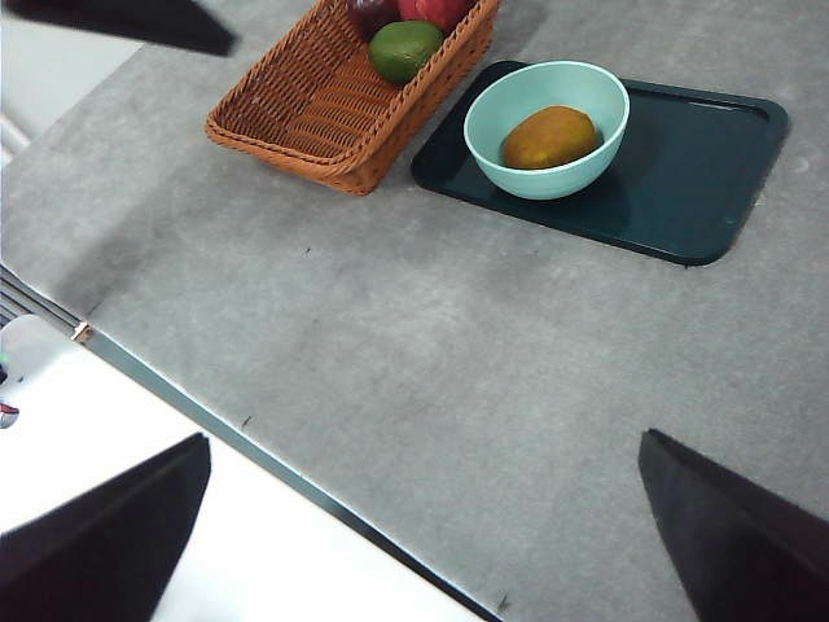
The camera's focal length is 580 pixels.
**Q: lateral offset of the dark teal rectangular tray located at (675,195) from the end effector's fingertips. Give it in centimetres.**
right by 18.3

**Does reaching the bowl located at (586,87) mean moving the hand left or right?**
right

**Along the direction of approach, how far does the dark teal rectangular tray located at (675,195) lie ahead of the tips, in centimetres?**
32.7

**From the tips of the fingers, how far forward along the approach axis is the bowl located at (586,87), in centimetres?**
38.1

